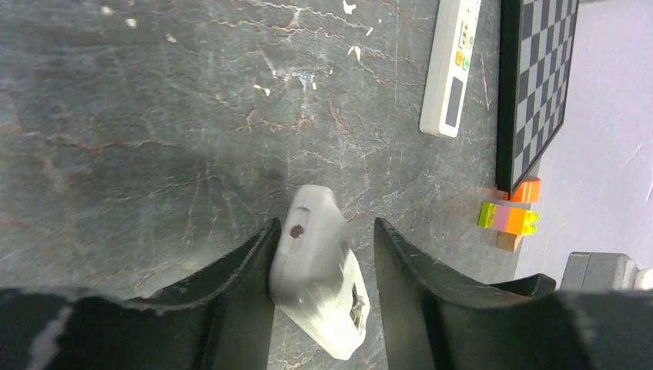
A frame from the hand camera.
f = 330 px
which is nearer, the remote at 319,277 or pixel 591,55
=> The remote at 319,277, I think.
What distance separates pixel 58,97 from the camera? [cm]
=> Pixel 58,97 sits about 10.4 cm away.
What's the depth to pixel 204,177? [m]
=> About 0.144 m from the camera.
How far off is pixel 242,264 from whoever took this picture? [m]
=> It's 0.094 m away.
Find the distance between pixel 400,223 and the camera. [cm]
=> The camera is 27.6 cm from pixel 400,223.
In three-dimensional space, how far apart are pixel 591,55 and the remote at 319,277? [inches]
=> Looks like 30.4 in.
